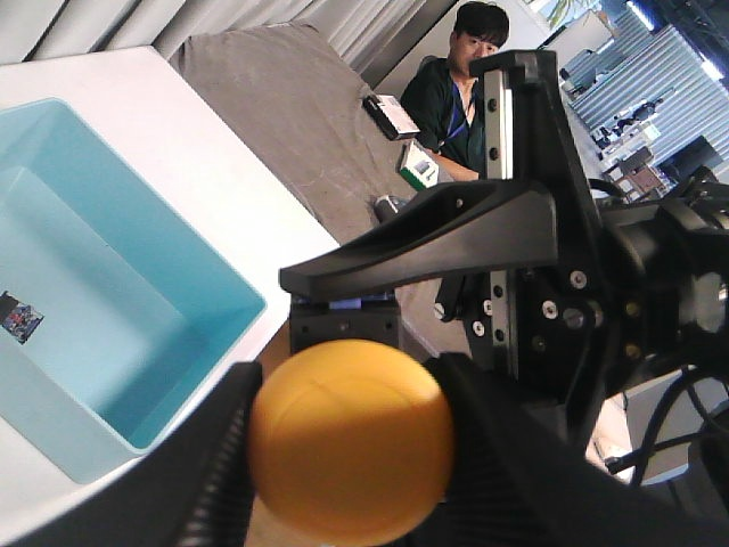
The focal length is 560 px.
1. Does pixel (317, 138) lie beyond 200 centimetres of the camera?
No
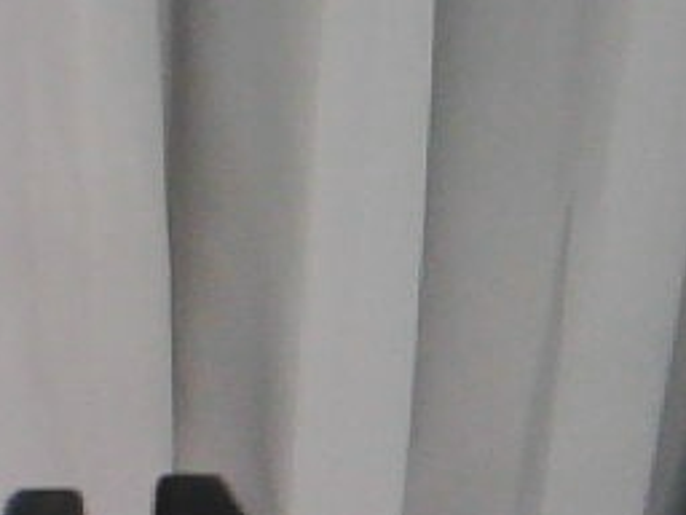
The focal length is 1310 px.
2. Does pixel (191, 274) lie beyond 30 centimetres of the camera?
Yes
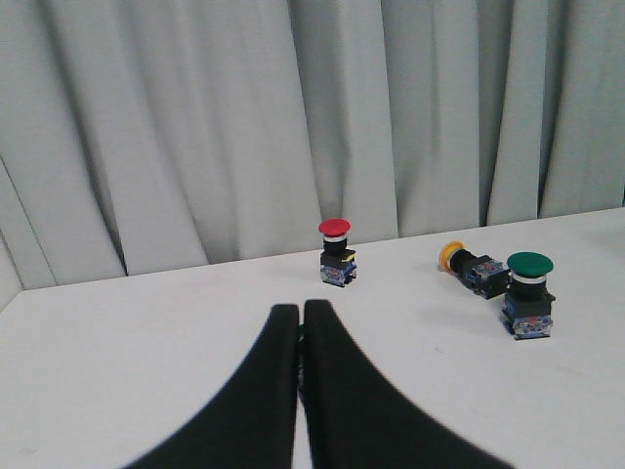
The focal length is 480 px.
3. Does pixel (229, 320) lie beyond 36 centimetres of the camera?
Yes
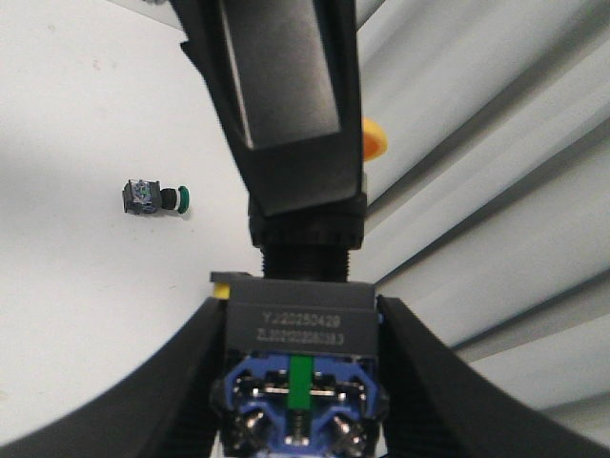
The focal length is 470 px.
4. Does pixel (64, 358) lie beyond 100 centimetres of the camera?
No
